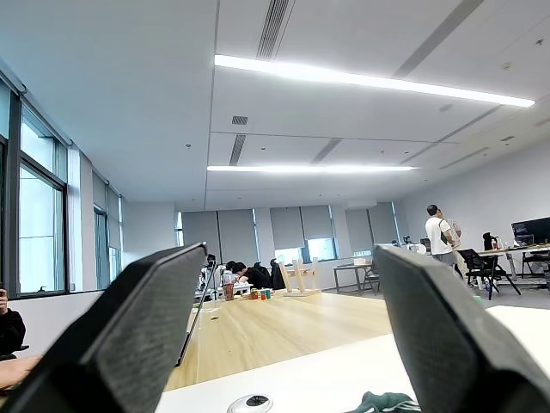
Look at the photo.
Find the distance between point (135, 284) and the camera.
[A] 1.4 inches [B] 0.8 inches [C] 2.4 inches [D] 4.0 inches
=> C
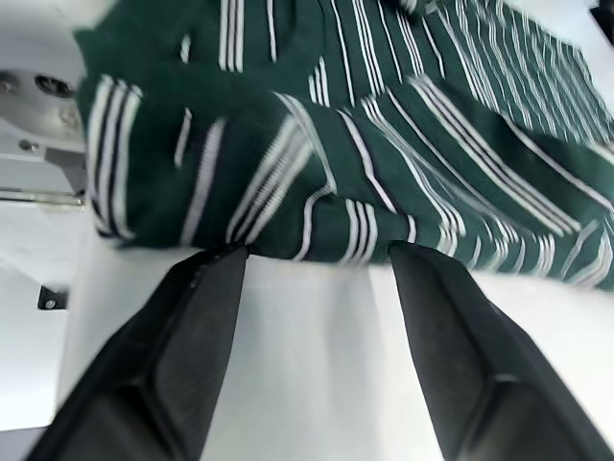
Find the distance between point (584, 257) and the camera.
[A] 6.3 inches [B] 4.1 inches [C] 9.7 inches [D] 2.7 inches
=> A
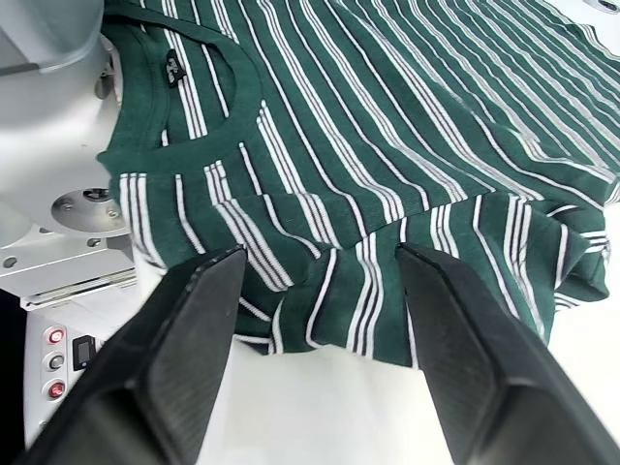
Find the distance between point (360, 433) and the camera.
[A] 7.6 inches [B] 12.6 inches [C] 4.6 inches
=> C
